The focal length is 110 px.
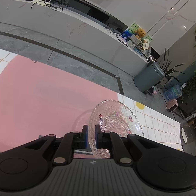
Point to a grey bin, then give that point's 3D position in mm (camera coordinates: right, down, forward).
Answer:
[148,78], at (634, -246, 1314)

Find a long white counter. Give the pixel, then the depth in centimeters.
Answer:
[62, 27], 94.9 centimeters

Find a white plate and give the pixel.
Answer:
(183, 136)

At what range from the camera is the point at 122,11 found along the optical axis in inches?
40.57

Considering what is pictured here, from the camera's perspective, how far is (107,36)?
1072mm

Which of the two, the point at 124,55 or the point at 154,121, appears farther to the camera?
the point at 124,55

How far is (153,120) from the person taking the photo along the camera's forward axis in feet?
1.283

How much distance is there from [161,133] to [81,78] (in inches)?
14.21

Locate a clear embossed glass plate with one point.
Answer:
(116, 119)

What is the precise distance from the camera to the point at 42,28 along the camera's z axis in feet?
2.994

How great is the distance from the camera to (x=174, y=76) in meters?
1.833

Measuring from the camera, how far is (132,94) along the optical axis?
49.61 inches

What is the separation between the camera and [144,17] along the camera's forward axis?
1.062 metres

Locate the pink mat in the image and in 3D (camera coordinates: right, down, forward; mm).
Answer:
(32, 105), at (-115, 13, 174)

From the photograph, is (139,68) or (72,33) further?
(139,68)

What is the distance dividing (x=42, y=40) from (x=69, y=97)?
100.8cm

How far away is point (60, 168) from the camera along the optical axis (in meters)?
0.050

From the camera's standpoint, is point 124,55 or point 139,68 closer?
point 124,55

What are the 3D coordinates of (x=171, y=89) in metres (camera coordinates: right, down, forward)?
(1.554, -0.196, 1.995)

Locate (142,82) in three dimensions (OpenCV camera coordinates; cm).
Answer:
(58.4, -19.8, 137.9)

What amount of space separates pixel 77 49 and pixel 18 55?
3.330 feet

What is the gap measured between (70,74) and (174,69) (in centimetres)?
194.3
